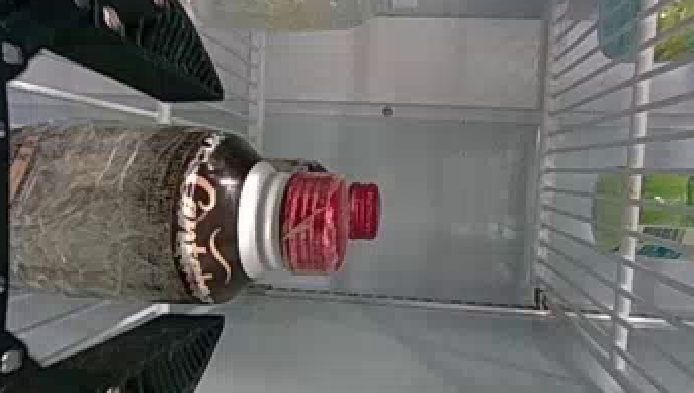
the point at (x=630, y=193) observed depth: 9.4 in
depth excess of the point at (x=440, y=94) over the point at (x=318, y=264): 10.3 in
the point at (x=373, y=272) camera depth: 17.5 in
